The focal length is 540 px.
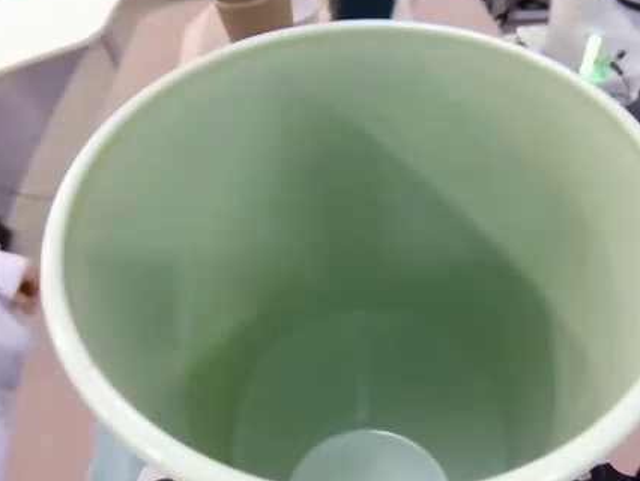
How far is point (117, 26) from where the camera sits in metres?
2.85

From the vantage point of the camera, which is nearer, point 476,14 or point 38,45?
point 476,14

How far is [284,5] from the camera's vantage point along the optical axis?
1.838 feet

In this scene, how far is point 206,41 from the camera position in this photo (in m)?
0.79

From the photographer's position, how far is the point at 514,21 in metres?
2.43

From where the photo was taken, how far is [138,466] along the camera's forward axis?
0.39m

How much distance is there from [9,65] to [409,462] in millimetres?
1137

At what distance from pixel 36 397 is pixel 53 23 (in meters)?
0.93

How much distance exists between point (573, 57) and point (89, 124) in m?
2.04

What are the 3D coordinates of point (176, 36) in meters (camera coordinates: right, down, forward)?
(-0.244, -0.343, 0.861)

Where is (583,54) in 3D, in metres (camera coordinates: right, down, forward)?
(0.449, -0.314, 0.819)

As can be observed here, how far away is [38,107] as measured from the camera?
2441 millimetres

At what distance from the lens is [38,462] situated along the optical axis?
1.362 feet

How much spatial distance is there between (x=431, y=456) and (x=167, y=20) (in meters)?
0.93

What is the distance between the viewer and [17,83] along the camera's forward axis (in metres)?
2.66

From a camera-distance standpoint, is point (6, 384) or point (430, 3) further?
point (430, 3)

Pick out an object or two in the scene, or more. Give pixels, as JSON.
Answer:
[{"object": "green cup", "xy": [374, 293]}]

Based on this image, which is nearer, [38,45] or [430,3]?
[430,3]
